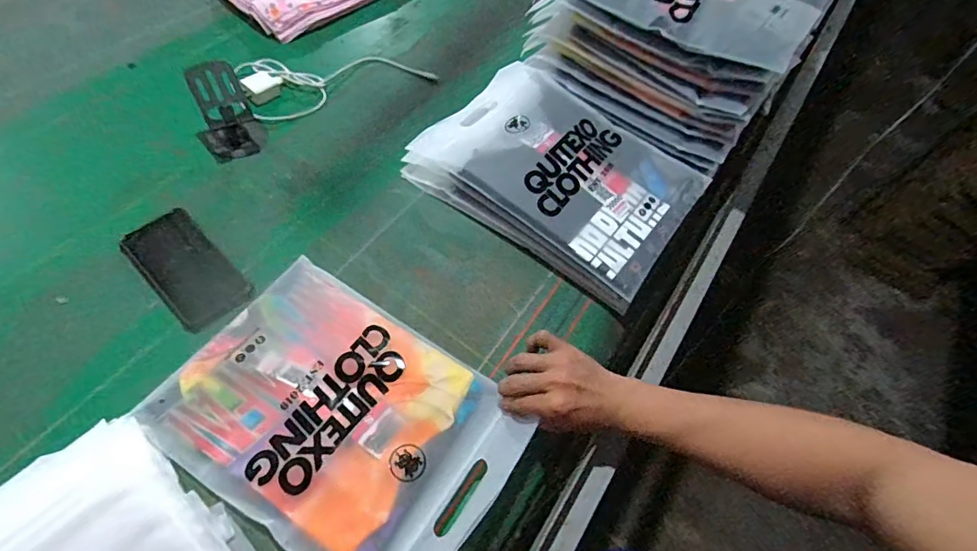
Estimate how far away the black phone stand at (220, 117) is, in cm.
64.9
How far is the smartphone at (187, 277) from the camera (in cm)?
58.1
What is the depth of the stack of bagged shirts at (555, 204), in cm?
67.8
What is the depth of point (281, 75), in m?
0.76
